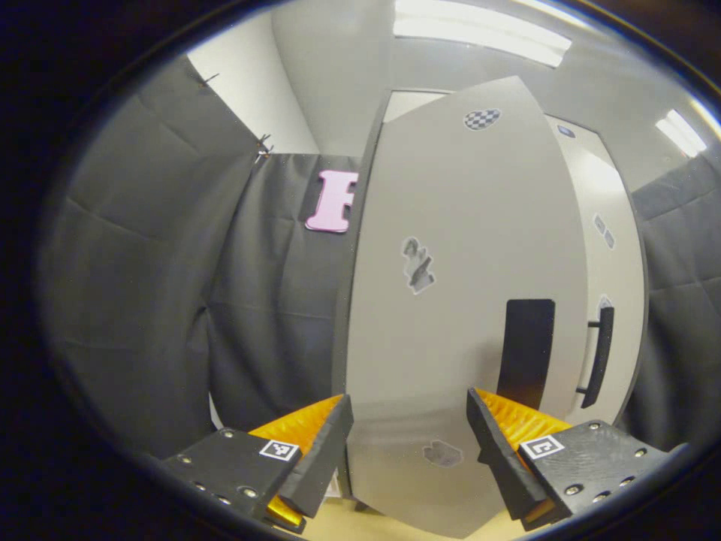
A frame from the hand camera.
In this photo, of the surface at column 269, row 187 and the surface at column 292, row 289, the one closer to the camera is the surface at column 292, row 289.
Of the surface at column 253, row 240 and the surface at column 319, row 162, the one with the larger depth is the surface at column 319, row 162.
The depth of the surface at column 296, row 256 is 40.0 inches.
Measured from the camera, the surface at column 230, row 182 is 40.0 inches away.
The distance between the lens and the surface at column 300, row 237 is 41.3 inches.
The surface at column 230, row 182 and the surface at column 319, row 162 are 20.3 inches apart.
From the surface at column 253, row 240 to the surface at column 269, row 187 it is 13.8 inches.
